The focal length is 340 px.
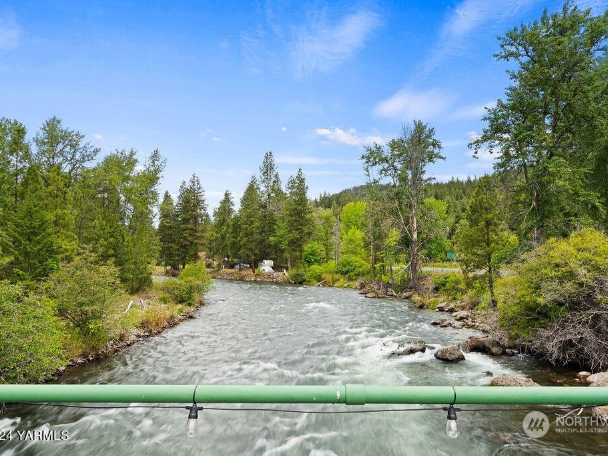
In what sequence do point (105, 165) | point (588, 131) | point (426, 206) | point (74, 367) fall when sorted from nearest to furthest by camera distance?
point (74, 367), point (588, 131), point (105, 165), point (426, 206)

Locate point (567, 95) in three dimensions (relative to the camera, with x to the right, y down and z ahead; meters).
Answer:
(13.26, -6.64, 16.73)

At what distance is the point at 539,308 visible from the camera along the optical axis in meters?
10.7

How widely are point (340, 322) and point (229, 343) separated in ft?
21.7

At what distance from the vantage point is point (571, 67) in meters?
17.0

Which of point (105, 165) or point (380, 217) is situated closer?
point (105, 165)

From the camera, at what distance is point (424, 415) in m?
7.94

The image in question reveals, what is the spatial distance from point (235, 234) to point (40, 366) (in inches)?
1881

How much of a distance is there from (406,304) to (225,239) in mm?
38049

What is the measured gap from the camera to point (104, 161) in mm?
26555

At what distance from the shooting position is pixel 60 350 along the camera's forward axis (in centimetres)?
899

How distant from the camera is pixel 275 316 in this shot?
67.3 feet

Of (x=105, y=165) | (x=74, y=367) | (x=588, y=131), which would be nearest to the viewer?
(x=74, y=367)

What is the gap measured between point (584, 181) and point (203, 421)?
66.7 ft

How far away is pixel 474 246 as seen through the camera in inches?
776

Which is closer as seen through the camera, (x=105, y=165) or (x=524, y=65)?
(x=524, y=65)

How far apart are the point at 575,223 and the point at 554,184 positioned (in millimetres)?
2121

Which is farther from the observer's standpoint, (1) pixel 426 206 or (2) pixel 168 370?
(1) pixel 426 206

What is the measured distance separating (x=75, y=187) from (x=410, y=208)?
89.8ft

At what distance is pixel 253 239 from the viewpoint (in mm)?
53402

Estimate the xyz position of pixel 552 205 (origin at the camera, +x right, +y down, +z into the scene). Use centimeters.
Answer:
(1269, -112, 1698)

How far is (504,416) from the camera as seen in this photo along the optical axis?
7.65 m

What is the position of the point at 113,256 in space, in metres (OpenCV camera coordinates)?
(-13.23, 2.00, 23.92)
